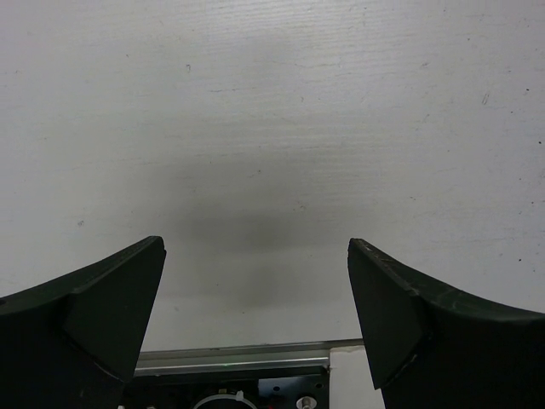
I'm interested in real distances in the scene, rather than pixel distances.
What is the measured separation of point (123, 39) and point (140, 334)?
0.589ft

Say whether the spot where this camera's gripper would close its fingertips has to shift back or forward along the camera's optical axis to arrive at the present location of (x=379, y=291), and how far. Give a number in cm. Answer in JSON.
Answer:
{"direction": "back", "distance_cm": 4.2}

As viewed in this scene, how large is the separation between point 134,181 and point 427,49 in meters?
0.217

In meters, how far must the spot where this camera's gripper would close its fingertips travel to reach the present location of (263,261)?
0.124

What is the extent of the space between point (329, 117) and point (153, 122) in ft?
0.394

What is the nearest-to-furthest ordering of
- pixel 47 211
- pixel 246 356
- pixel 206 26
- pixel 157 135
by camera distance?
pixel 206 26, pixel 157 135, pixel 47 211, pixel 246 356

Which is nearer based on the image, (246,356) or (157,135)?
(157,135)

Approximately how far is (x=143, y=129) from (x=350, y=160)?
146 millimetres

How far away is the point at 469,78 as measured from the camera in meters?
0.217

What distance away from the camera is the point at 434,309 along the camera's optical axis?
72 millimetres

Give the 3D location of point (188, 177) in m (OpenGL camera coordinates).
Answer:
(-0.056, 0.022, -0.244)

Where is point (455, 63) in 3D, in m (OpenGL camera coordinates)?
(0.122, 0.093, -0.213)

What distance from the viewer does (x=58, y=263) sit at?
10.73 inches

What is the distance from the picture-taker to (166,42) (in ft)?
0.685

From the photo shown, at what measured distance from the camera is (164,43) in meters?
0.209

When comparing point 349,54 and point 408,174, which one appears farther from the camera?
point 408,174

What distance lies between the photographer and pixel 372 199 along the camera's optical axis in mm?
250

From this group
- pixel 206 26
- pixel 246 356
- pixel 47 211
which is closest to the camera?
pixel 206 26

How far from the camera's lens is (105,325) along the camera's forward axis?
9.8 centimetres

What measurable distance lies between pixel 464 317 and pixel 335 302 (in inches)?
9.27

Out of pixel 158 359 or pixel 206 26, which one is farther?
pixel 158 359

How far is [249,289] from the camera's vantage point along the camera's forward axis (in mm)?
282

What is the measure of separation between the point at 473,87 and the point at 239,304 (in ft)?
0.783

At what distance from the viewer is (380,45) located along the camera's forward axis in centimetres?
20.9

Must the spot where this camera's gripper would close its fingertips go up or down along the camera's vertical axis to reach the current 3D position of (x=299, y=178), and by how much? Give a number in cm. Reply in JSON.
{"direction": "up", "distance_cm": 3.8}

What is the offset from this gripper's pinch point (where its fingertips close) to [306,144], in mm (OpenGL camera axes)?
(33, 61, -84)

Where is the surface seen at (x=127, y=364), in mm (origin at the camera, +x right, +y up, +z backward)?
(-47, -54, -113)
